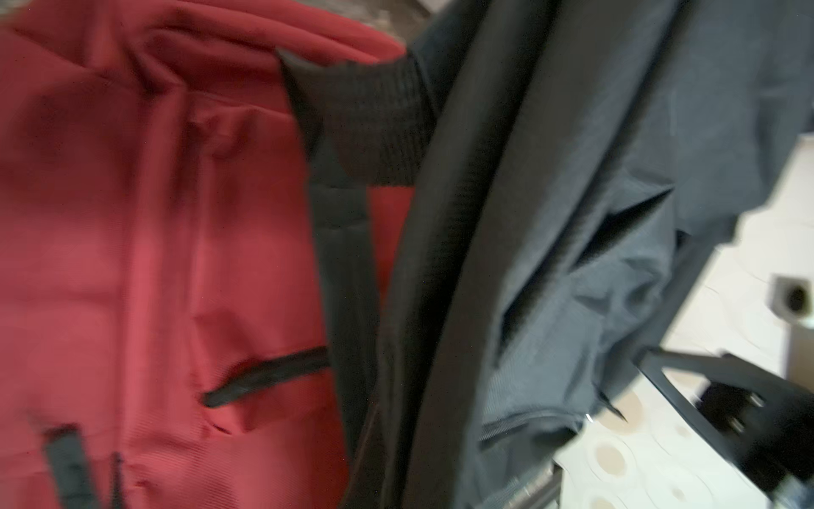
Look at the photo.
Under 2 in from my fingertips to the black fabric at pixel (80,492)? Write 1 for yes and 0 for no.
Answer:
0
